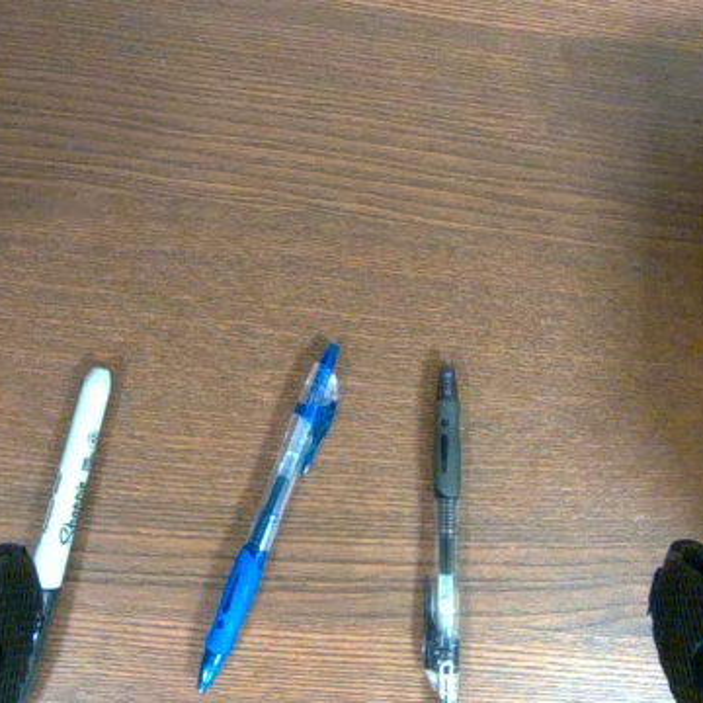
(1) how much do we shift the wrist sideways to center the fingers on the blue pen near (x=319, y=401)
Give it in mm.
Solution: left by 15 mm
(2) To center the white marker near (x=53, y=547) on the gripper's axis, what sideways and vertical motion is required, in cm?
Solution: left by 11.5 cm; down by 10.0 cm
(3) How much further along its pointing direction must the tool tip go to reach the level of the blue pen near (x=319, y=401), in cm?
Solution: 15.6 cm
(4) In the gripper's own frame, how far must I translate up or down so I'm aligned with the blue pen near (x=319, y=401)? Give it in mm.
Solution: down by 61 mm
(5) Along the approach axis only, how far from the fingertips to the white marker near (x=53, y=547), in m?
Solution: 0.112 m
